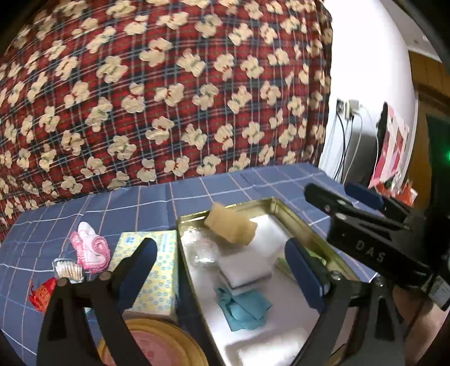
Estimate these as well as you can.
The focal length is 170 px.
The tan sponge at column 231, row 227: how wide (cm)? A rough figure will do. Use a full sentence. The span of the tan sponge at column 231, row 227 from edge to edge is 5 centimeters.
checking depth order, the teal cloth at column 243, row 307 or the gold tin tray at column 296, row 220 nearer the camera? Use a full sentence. In this photo, of the teal cloth at column 243, row 307 and the gold tin tray at column 296, row 220, the one closer to the camera is the teal cloth.
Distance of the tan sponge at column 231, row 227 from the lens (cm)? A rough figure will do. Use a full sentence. The tan sponge at column 231, row 227 is at a depth of 24 centimeters.
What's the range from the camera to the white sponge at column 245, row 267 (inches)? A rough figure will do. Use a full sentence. The distance between the lens and the white sponge at column 245, row 267 is 8 inches.
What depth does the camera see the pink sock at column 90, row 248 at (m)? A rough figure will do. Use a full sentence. The pink sock at column 90, row 248 is at a depth of 0.21 meters.
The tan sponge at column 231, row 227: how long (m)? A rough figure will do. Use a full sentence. From one end to the other, the tan sponge at column 231, row 227 is roughly 0.08 meters.
